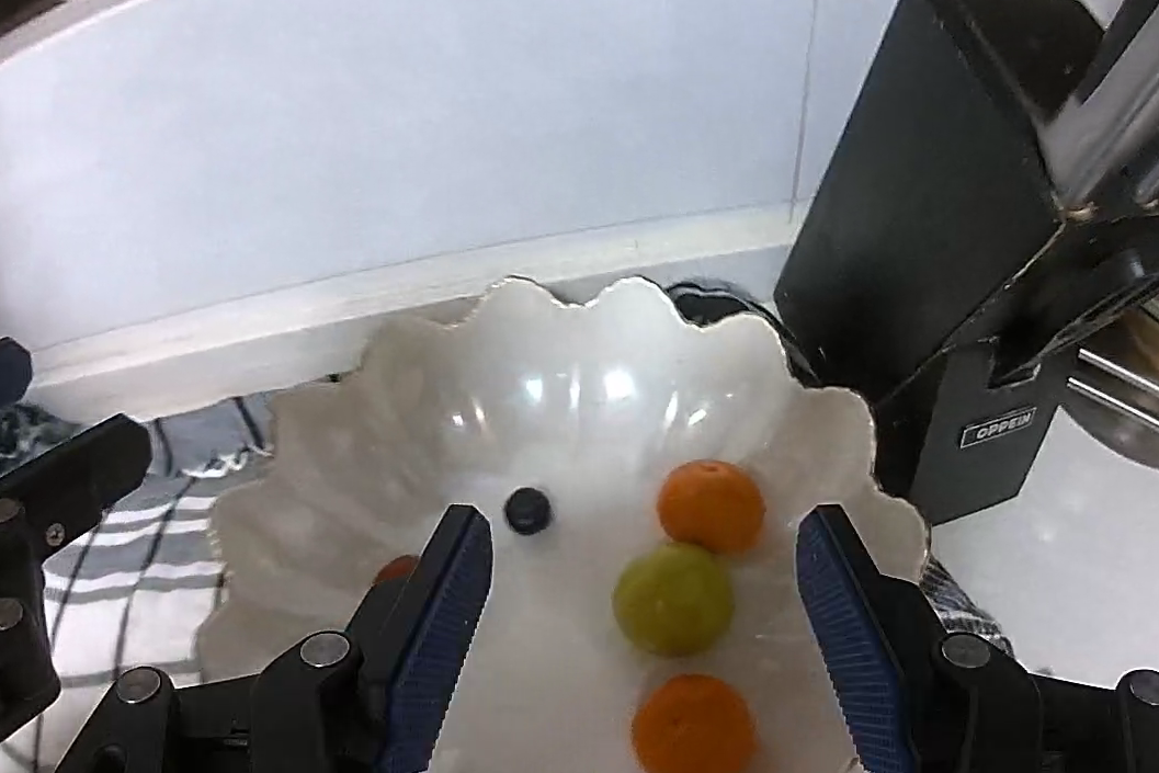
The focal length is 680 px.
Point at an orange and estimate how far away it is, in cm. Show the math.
Position in the image: (711, 503)
Endpoints: (660, 489), (765, 522)
Size in the image = √((765 − 660)² + (522 − 489)²) = 110 px
Actual size ≈ 4.7 cm
Distance from the camera = focal length × actual size / size in the image = 680 × 4.7 / 110 = 29.1 cm
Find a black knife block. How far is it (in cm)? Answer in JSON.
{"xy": [942, 239], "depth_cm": 21.3}
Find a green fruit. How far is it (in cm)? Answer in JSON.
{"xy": [672, 595], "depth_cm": 24.1}
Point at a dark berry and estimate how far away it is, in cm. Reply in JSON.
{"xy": [530, 510], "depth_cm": 29.8}
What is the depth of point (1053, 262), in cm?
17.0
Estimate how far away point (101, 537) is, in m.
0.293
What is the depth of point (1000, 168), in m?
0.176
